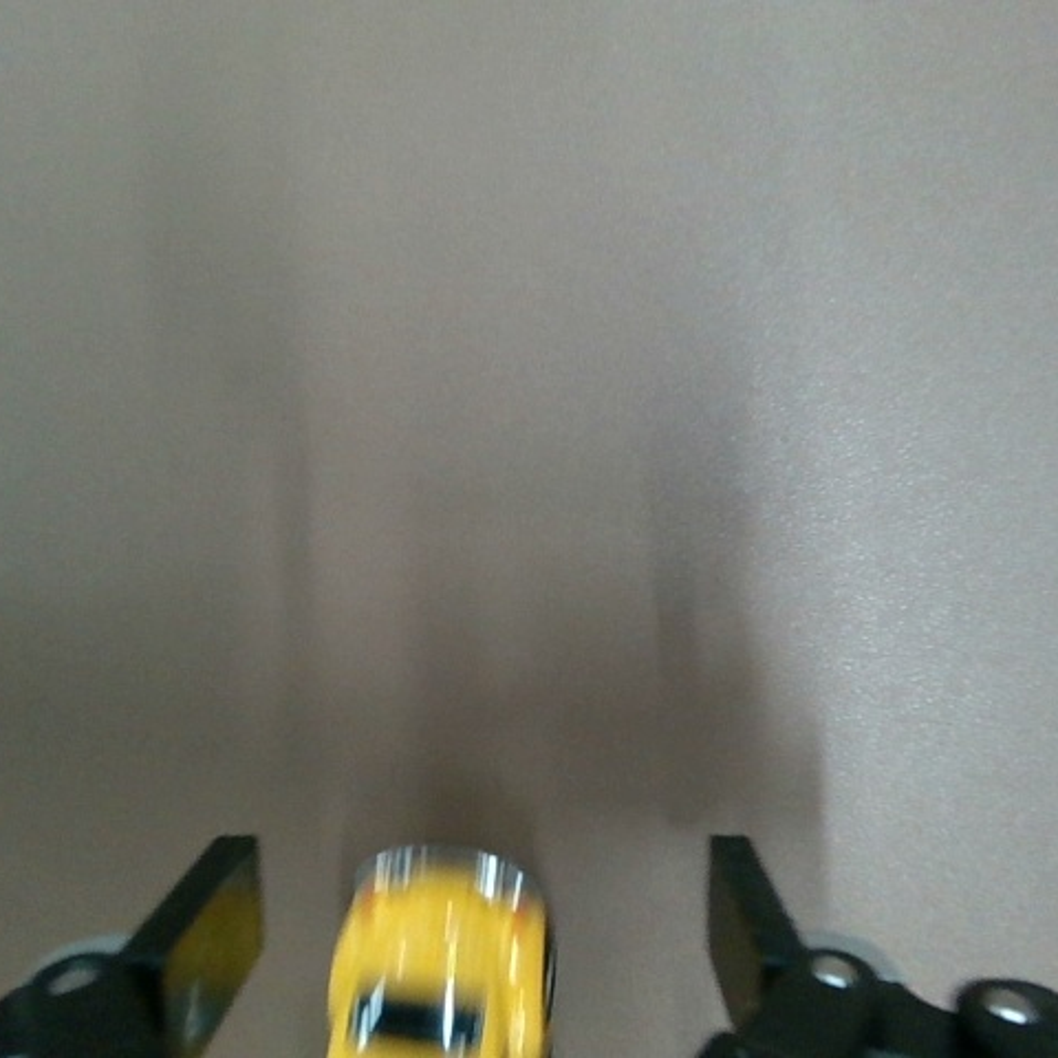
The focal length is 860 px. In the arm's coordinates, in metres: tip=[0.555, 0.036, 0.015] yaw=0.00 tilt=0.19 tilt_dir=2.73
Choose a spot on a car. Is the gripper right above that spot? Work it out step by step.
Car: at (441, 966)
Going straight down, the gripper lands at: (515, 814)
Error right in the image: about -0.008 m
Error up in the image: about -0.020 m
Image right, in the arm's axes = (cos(yaw), sin(yaw)) = (cos(0.00), sin(0.00)) = (1.000, 0.000)
Image up, in the arm's axes = (-sin(yaw), cos(yaw)) = (0.000, 1.000)
Move = error right * image right + error up * image up = -0.008 * (1.000, 0.000) + (-0.020) * (0.000, 1.000) = (-0.008, -0.020) m
New position = tip + move = (0.555, 0.036) + (-0.008, -0.020) = (0.547, 0.016) m
Length of the move = sqrt((-0.008)^2 + (-0.020)^2) = 0.022 m
Lined up (within 0.02 m)? 0.022 >= 0.02, so no
